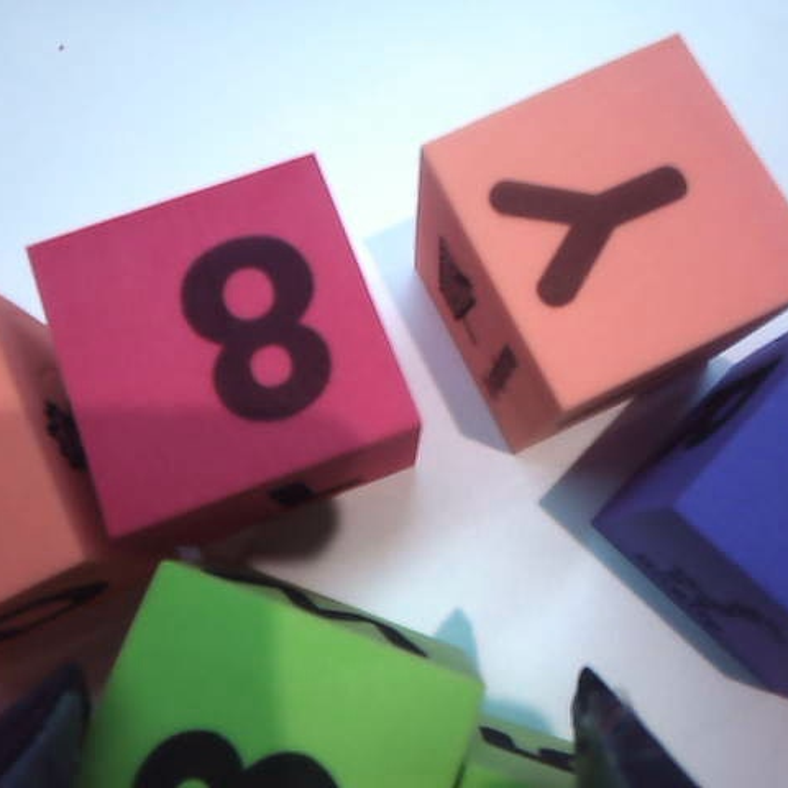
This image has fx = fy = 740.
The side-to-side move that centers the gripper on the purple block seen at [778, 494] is 6.6 centimetres right.
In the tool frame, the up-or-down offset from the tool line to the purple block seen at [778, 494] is 1.2 centimetres up.
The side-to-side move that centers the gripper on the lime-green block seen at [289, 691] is 0.6 centimetres left.
